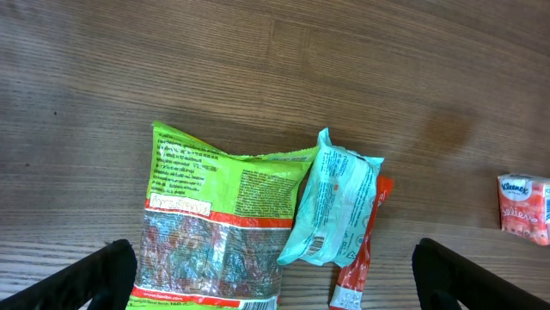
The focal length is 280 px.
Your fingertips get to the red stick pack at (352, 278) if you move the hand 78 mm to the right, 164 mm down and 129 mm forward.
With the gripper as reference, the green snack bag at (220, 201) sits to the left.
From the fingertips, the distance to the teal packet at (325, 240) comes to 165 mm.
